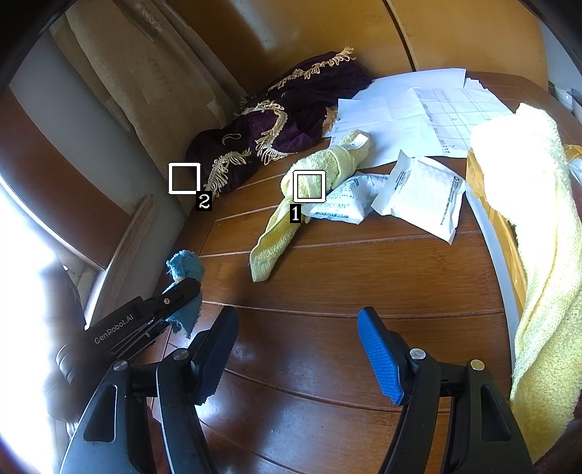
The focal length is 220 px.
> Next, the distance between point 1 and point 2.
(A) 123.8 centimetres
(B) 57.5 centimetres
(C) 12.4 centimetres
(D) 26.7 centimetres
(D)
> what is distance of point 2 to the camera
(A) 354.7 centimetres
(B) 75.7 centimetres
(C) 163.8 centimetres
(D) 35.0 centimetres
(D)
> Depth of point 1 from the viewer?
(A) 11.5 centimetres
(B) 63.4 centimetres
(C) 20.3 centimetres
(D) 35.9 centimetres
(C)
